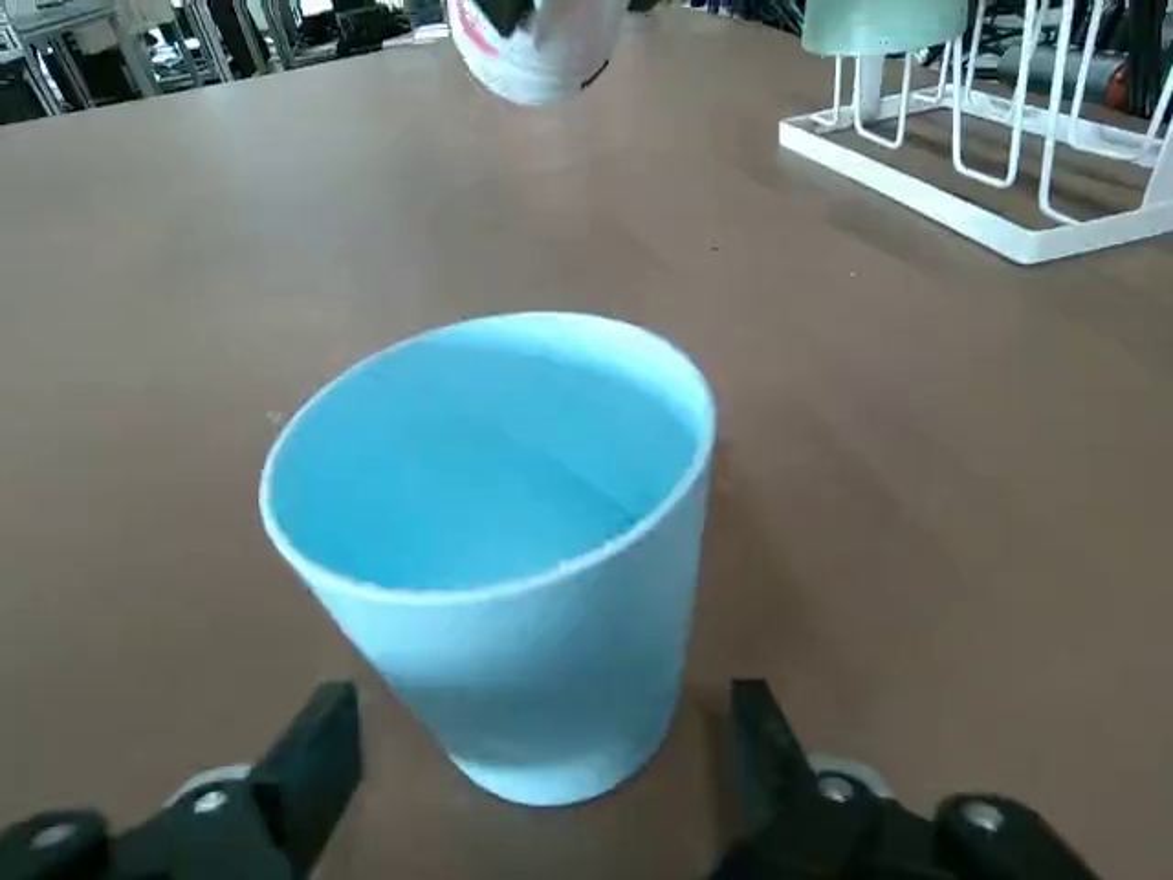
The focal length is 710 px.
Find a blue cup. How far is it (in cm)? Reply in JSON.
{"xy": [486, 495], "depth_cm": 16.3}
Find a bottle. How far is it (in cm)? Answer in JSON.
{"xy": [556, 44], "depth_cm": 25.5}
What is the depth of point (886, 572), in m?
0.19
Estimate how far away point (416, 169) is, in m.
0.55
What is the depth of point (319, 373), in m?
0.32
